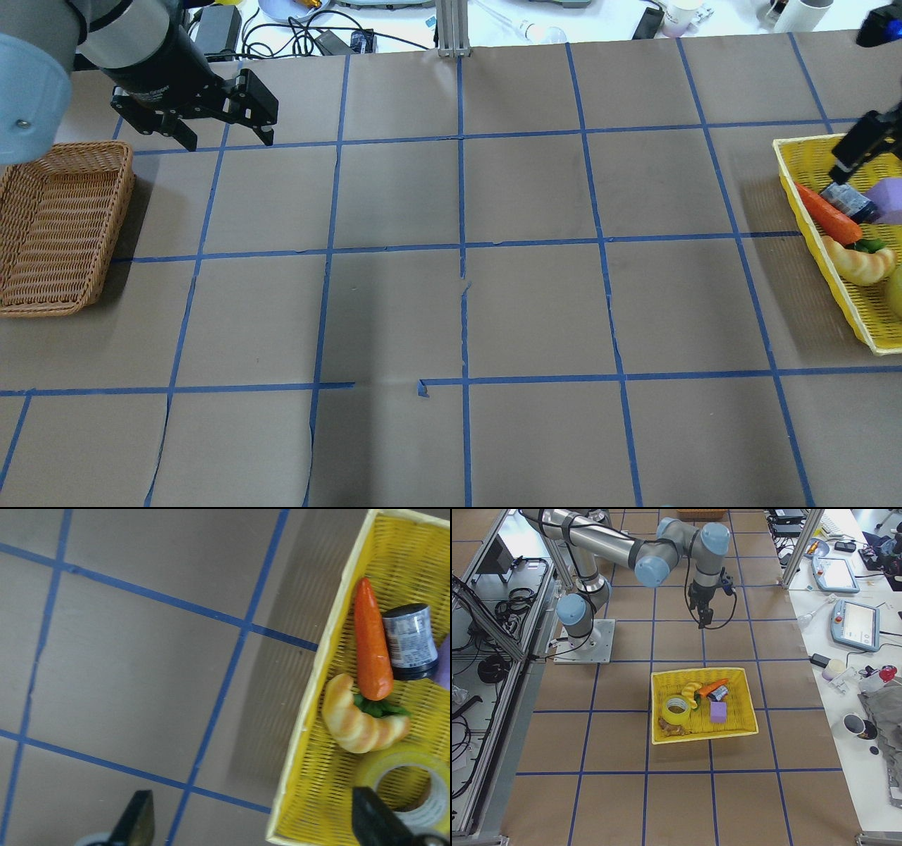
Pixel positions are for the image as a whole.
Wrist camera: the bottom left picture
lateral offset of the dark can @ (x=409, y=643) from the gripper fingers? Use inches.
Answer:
7.5 in right.
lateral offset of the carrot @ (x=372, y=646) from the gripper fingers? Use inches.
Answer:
6.0 in right.
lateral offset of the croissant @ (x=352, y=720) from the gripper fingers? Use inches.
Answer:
5.3 in right.
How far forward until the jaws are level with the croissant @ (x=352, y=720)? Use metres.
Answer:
About 0.225 m.
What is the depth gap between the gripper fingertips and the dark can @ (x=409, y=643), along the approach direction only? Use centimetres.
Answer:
About 21.0 cm.
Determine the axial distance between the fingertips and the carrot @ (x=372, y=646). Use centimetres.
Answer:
About 22.2 cm.
